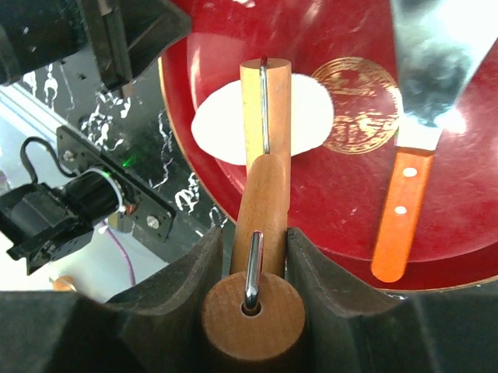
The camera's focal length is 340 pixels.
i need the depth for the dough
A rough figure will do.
30 cm
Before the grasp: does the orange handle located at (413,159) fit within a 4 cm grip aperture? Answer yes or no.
Yes
